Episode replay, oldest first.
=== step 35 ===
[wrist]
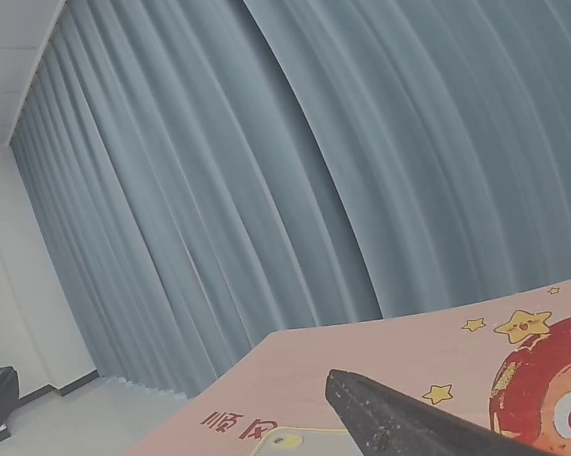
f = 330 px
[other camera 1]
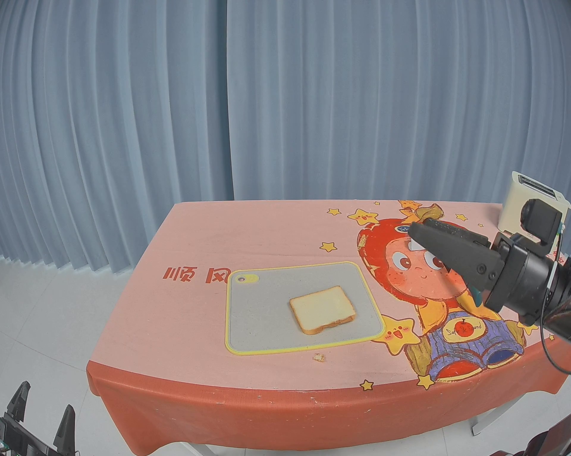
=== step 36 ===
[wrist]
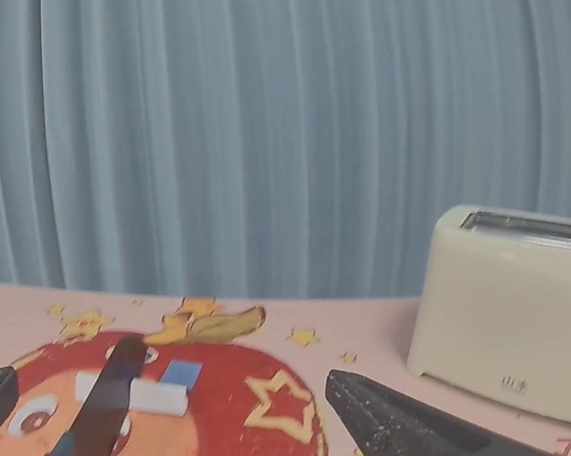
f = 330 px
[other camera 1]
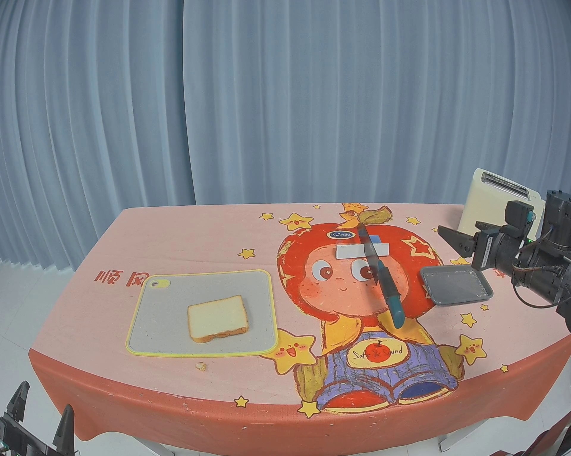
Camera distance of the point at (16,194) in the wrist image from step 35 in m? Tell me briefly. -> 2.70 m from the camera.
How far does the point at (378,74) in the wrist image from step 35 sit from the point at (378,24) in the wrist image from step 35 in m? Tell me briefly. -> My estimate is 0.16 m.
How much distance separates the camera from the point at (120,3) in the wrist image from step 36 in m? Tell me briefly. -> 0.80 m or so.
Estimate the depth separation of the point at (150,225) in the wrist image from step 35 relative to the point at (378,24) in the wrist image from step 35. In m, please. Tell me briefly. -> The gap is 0.79 m.
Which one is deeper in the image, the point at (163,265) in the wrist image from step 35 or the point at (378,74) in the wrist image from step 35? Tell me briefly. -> Looks like the point at (163,265) in the wrist image from step 35.
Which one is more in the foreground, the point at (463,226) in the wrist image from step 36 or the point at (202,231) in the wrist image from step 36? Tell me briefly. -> The point at (463,226) in the wrist image from step 36, I think.
